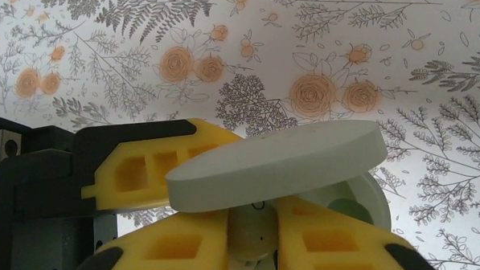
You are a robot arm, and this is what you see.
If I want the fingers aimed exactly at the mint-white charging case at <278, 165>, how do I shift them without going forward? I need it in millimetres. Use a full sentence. Getting the TCP in line with the mint-white charging case at <278, 165> takes 5 mm to the right and 27 mm up.
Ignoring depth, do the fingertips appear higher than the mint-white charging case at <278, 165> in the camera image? No.
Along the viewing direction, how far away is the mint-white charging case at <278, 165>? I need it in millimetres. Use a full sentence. The mint-white charging case at <278, 165> lies at roughly 70 mm from the camera.
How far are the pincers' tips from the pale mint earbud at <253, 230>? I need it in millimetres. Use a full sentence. The pale mint earbud at <253, 230> is located 9 mm from the end effector's fingertips.
